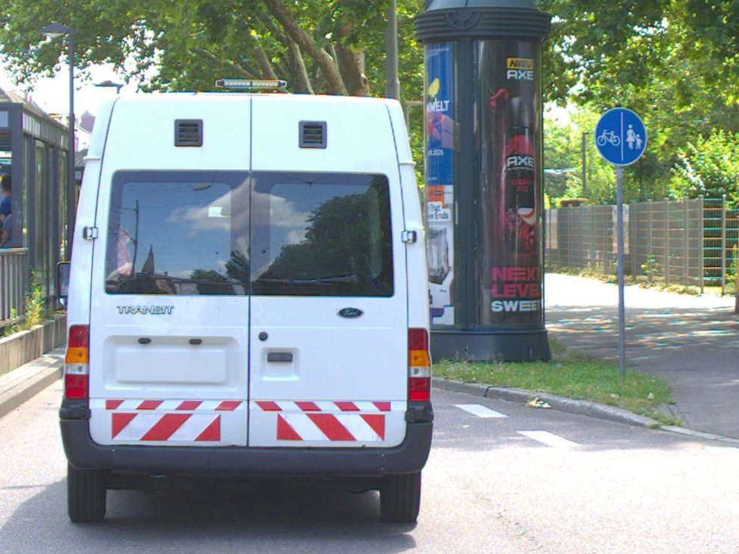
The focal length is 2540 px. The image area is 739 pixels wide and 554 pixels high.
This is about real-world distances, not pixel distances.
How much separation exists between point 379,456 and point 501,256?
60.8 feet

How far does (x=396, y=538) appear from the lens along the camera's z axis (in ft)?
43.6

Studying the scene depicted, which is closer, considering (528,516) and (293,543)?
(293,543)

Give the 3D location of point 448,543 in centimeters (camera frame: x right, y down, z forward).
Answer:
(41, 139, 1339)

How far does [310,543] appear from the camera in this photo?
43.7 feet

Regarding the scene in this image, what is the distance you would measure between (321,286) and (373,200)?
60 centimetres

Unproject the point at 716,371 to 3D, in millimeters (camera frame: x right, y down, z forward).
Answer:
(3982, 1079, 29260)

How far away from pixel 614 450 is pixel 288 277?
5.69 metres

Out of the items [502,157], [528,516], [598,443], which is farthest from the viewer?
[502,157]

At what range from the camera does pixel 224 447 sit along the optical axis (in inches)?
495

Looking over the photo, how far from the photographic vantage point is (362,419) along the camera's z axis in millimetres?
12637

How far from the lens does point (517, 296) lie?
31041mm

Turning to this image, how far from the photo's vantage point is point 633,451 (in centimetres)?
1985

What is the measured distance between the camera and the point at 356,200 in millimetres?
15227

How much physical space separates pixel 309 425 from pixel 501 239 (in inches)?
728

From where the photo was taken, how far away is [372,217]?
15.3 m

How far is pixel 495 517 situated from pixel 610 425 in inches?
297

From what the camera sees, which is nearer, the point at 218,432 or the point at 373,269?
the point at 218,432

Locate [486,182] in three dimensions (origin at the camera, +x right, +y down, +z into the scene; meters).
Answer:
(1.42, -1.15, 31.00)

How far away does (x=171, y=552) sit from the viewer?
505 inches

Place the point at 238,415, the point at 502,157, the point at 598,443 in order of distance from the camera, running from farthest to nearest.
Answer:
the point at 502,157, the point at 598,443, the point at 238,415

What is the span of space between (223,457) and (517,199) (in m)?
18.8
